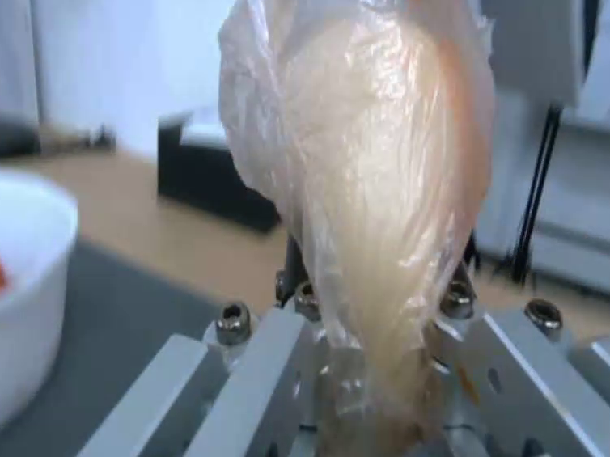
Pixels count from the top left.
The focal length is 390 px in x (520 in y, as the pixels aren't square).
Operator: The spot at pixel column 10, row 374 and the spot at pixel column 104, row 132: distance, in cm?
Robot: 57.6 cm
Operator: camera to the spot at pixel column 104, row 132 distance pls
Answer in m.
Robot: 0.791 m
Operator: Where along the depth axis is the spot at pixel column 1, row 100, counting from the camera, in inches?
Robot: 33.1 in
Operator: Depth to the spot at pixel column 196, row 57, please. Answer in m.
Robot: 0.706 m
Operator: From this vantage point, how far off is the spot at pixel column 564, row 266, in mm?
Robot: 2394 mm
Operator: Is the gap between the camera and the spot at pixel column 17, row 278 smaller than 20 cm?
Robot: no
